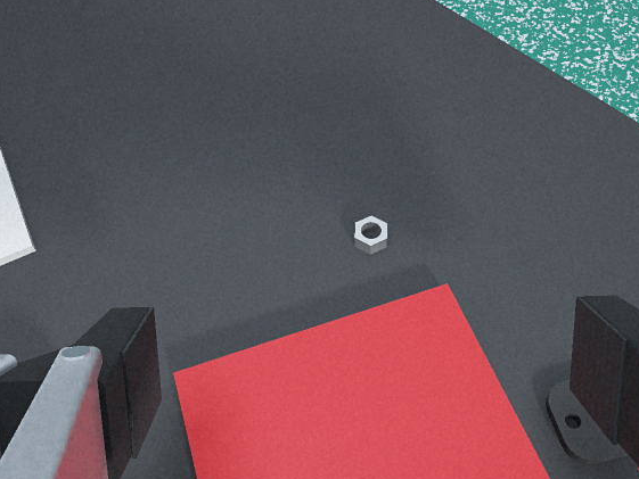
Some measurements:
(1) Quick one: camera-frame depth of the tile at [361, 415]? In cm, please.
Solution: 17.2 cm.
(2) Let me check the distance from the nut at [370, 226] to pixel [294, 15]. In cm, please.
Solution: 11.2 cm.
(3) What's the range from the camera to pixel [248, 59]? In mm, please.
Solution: 260 mm.
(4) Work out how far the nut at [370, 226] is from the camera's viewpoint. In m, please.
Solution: 0.209 m.
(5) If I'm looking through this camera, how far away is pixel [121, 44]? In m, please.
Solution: 0.269 m.
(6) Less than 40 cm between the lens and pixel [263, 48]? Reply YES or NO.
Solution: YES.
